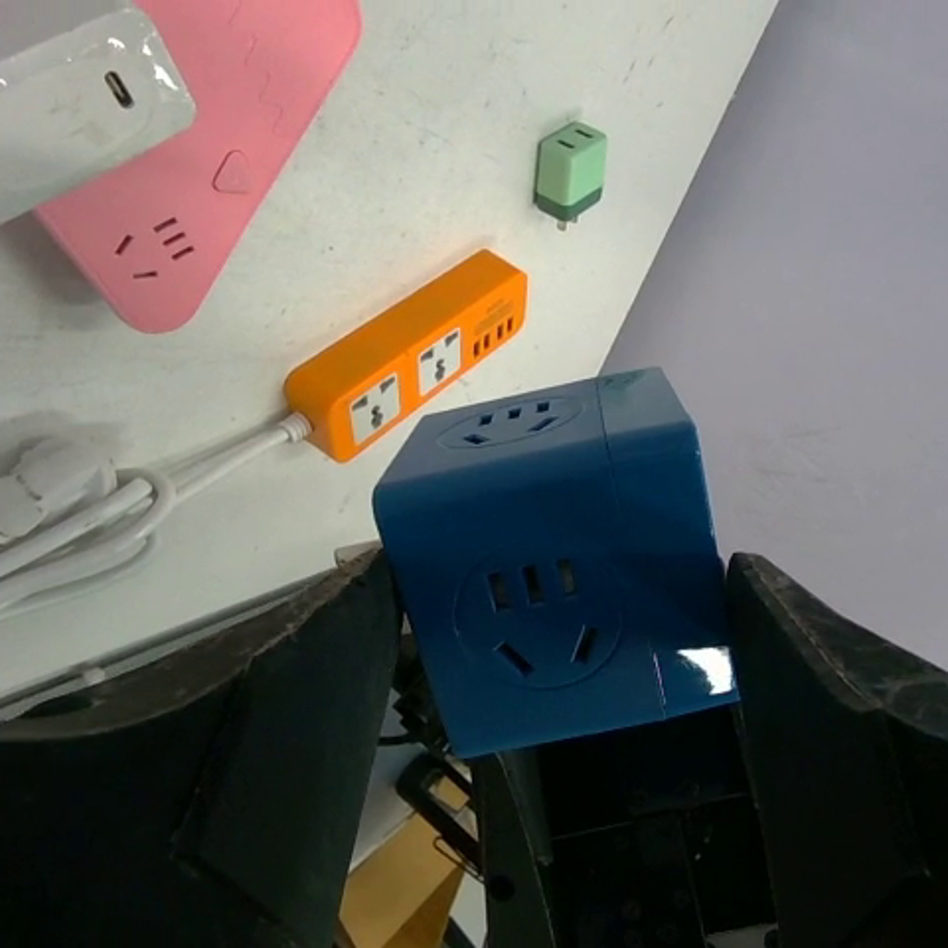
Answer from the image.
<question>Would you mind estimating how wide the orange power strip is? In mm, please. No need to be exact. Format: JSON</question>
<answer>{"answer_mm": 53}</answer>
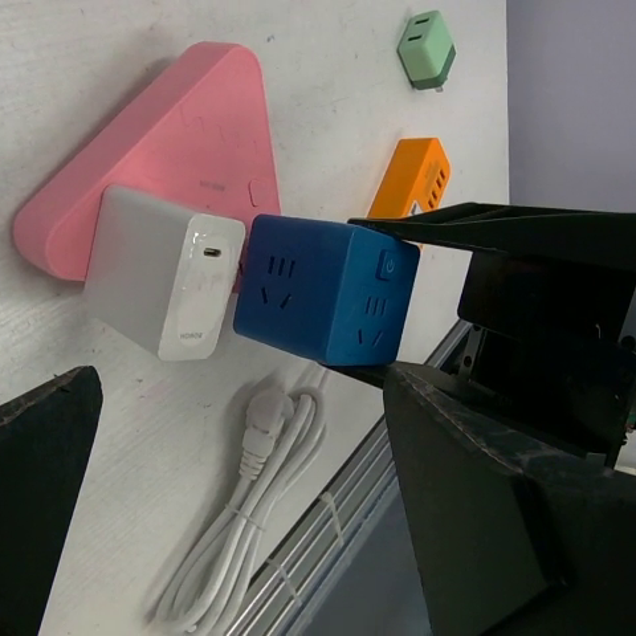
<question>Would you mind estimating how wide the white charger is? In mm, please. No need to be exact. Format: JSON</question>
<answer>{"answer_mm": 59}</answer>
